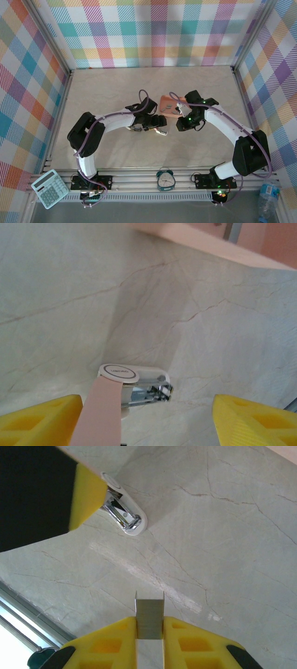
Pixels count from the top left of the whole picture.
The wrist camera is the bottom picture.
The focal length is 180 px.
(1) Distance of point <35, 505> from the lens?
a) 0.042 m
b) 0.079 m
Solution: b)
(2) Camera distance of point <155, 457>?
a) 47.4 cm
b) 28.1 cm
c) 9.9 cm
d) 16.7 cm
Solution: d)
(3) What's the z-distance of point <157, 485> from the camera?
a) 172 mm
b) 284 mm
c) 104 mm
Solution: a)
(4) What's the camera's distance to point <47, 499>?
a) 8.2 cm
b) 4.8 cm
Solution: a)
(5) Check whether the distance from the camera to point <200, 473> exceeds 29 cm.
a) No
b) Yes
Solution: a)
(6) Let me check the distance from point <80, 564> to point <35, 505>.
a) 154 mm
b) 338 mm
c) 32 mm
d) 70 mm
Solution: a)
